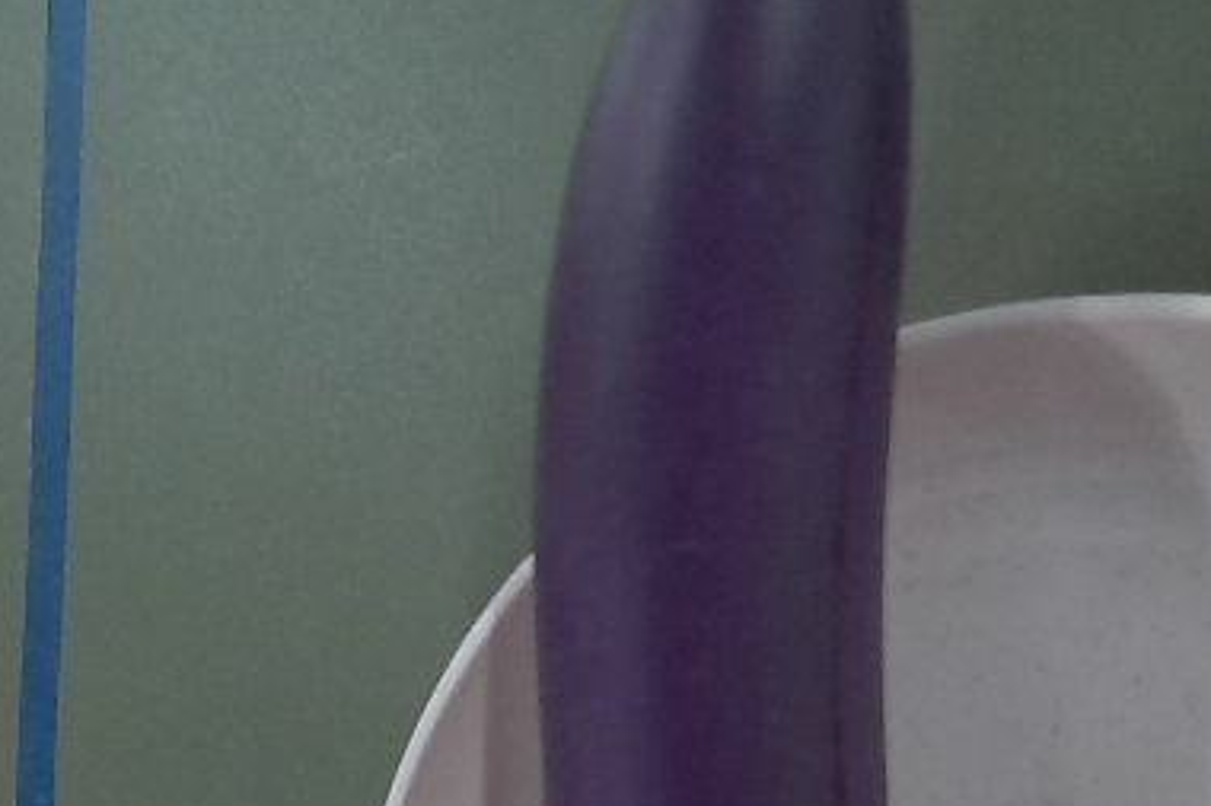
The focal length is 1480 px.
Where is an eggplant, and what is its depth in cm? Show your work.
Pixel: (731, 234)
Endpoints: (536, 581), (880, 577)
Span in pixels = √((880 − 536)² + (581 − 577)²) = 344 px
True span ≈ 3.9 cm
Depth = focal length × true span / span in pixels = 1480 × 3.9 / 344 = 16.8 cm
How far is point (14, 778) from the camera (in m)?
0.299
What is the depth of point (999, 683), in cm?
19.9
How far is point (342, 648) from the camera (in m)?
0.262
